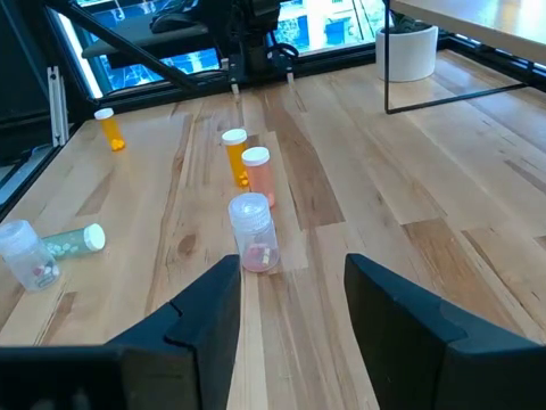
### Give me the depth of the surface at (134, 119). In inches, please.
approximately 26.6 inches

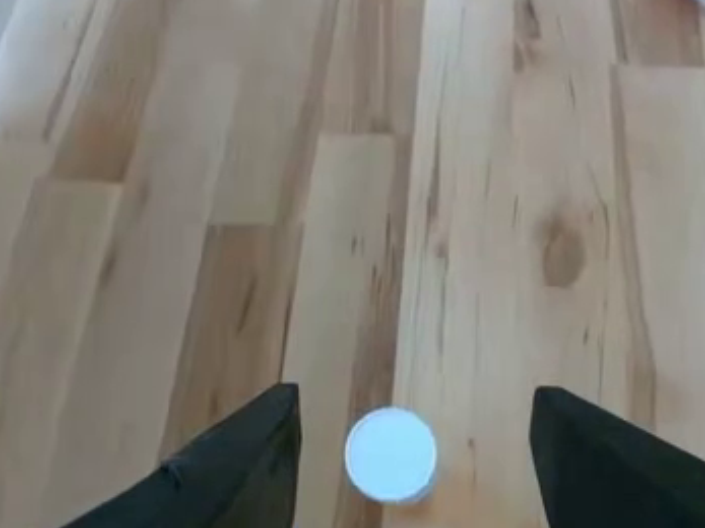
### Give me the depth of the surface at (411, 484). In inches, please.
approximately 7.0 inches

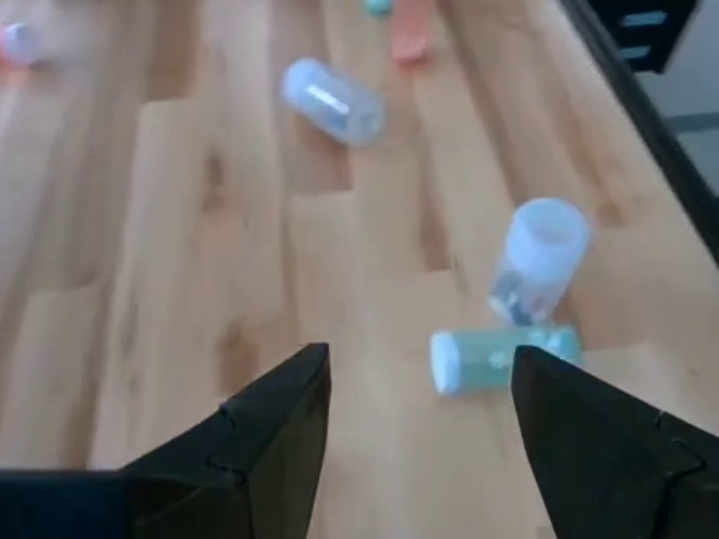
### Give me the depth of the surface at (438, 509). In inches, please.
approximately 8.2 inches

